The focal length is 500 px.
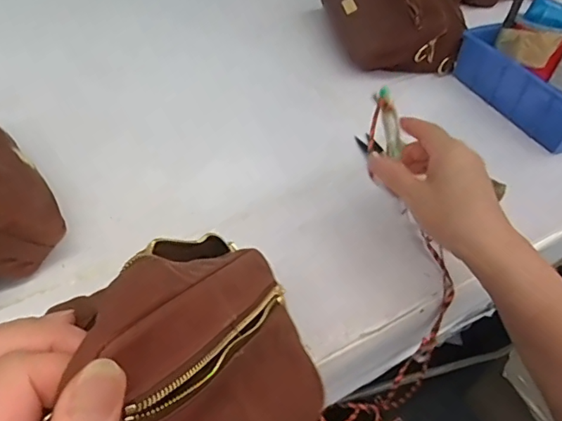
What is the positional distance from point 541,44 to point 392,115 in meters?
0.290

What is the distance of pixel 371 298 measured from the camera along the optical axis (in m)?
0.450

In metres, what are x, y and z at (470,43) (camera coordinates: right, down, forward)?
(0.236, -0.208, 0.635)

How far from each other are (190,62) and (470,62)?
35.7 cm

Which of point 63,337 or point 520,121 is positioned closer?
point 63,337

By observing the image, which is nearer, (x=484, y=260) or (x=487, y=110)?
(x=484, y=260)

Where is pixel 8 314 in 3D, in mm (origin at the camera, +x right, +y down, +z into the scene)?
(-211, 80, 375)

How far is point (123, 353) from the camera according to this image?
0.555 feet

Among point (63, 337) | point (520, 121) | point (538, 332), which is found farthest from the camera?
point (520, 121)

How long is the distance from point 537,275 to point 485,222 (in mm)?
50

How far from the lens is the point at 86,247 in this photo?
1.403ft

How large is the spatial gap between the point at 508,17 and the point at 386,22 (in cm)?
15.0

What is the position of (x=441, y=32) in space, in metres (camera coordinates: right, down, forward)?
(0.201, -0.225, 0.641)

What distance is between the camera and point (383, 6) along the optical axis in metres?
0.675

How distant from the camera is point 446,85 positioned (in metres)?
0.686

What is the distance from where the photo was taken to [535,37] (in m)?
0.606

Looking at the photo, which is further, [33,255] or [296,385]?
[33,255]

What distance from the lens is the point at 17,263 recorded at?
370mm

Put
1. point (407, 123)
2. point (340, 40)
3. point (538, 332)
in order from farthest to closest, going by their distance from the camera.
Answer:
point (340, 40)
point (407, 123)
point (538, 332)

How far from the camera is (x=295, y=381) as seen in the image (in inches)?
11.82

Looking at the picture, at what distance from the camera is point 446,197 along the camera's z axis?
0.376m

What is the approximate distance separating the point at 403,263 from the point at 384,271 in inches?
0.72

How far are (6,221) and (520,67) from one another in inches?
21.86
